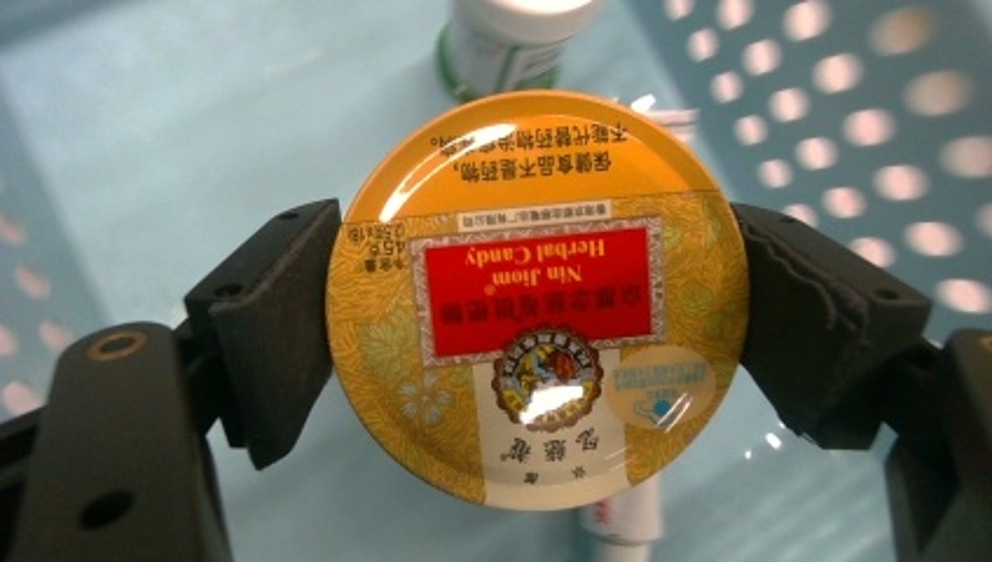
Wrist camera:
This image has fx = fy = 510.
In reality, the round candy tin located at 539,275 is 6.6 cm wide.
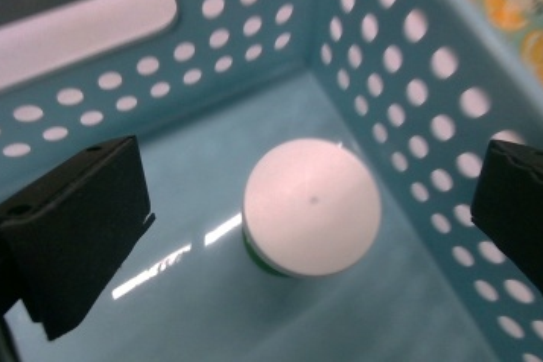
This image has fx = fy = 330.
In reality, the white lid located at 312,206 is 3.9 cm wide.
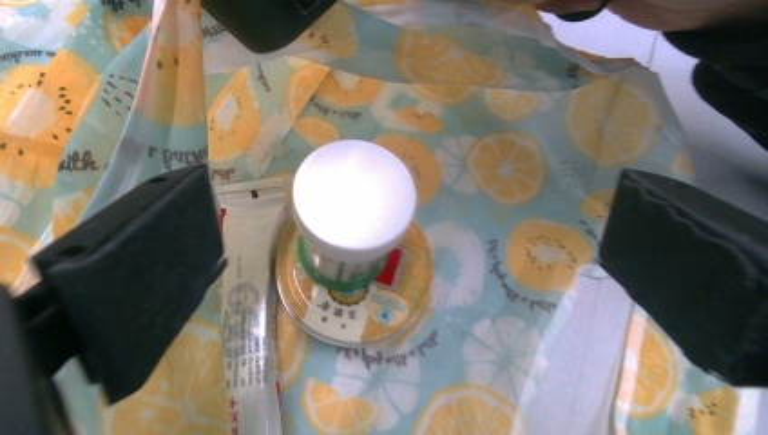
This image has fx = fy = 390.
In reality, the white-capped jar located at 354,182 is 3.7 cm wide.
